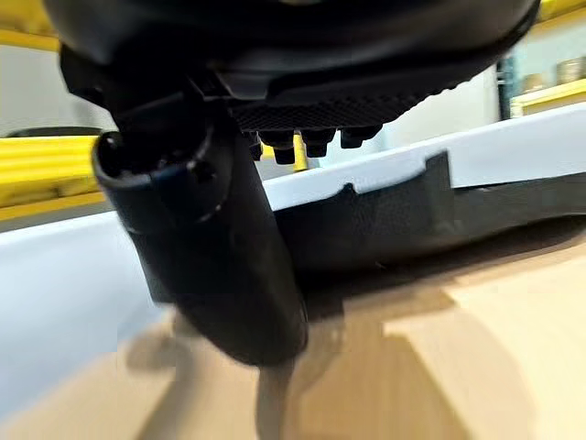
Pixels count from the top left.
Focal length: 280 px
Determine whether the spot at pixel <581, 403> is positioned farther from the camera than the spot at pixel <230, 368>.
=> no
How far away from the viewer does the spot at pixel <400, 380> sit?
=> 94 mm
Does the spot at pixel <415, 257> sit beyond the 300 mm mark from the camera?
=> no
Distance of the spot at pixel <537, 285> from the lens?
=> 122 mm
Compute the norm of the vector from the spot at pixel <16, 266> to the spot at pixel <400, 380>.
=> 189 mm
The spot at pixel <16, 266> — depth?
=> 142 mm
Could you estimate how far the spot at pixel <117, 277> is from the camera?
=> 179 mm
What's the straight distance from the spot at pixel <537, 285> over to the spot at pixel <117, 277>?
=> 227 mm
